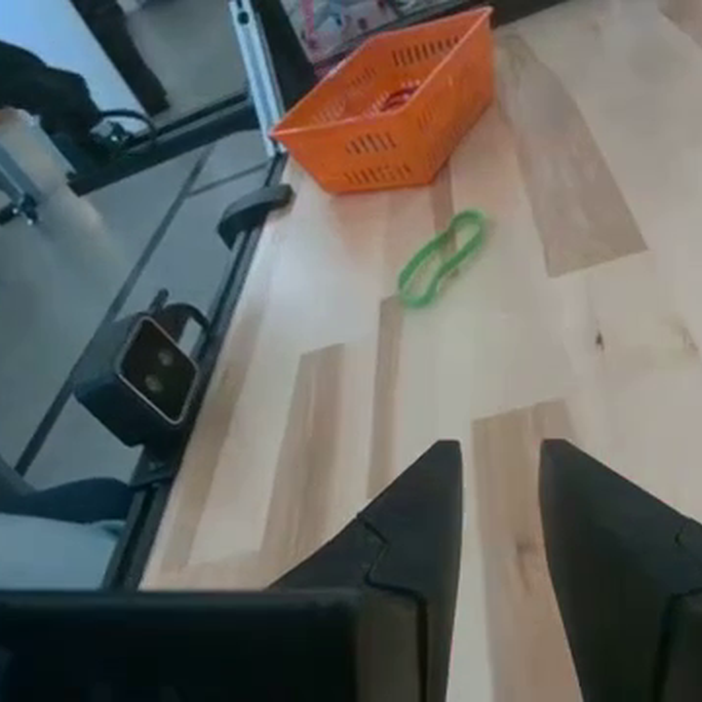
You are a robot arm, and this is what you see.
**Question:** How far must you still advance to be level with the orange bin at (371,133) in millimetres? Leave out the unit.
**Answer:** 307

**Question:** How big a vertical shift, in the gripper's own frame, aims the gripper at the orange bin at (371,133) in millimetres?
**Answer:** up 48

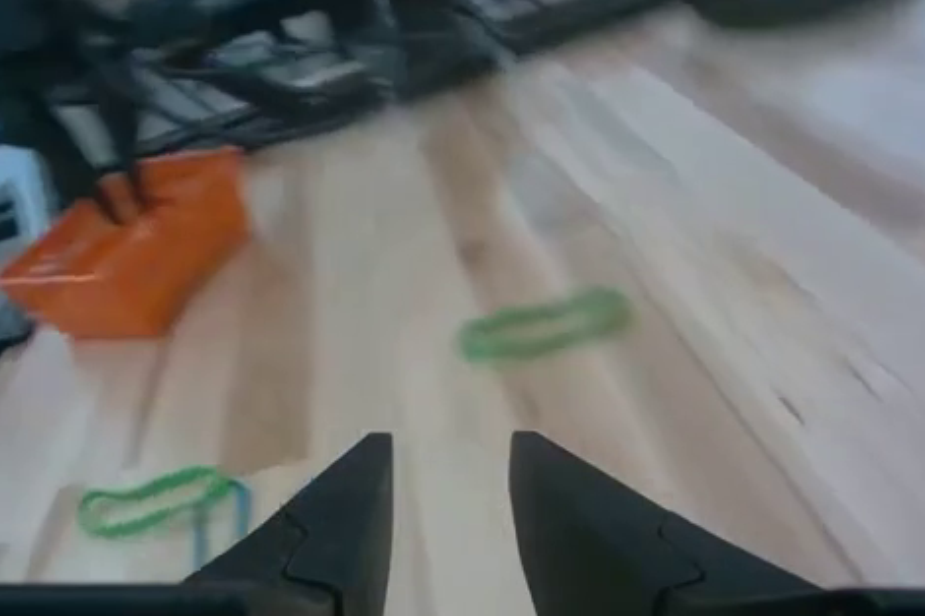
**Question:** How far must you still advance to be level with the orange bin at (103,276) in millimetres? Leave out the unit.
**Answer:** 246

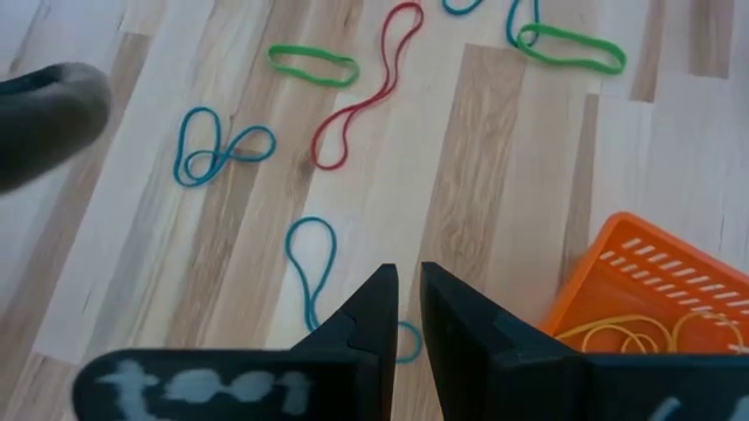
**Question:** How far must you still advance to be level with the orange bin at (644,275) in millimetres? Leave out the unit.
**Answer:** 98

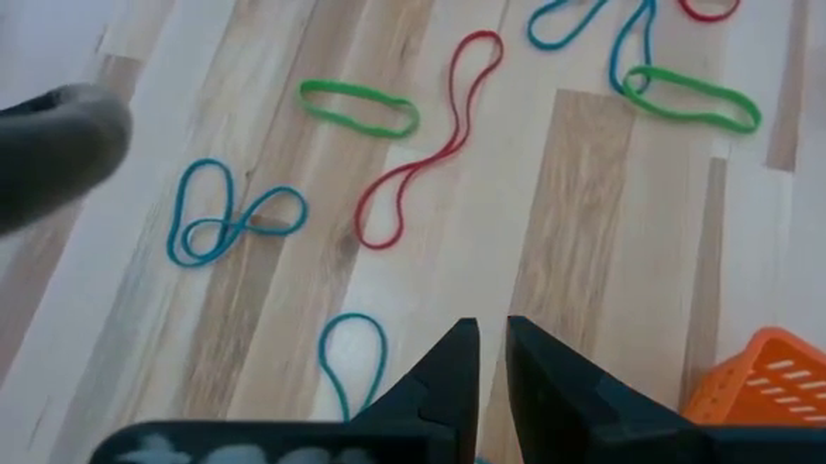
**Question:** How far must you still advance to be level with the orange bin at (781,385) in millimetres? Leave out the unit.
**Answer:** 70

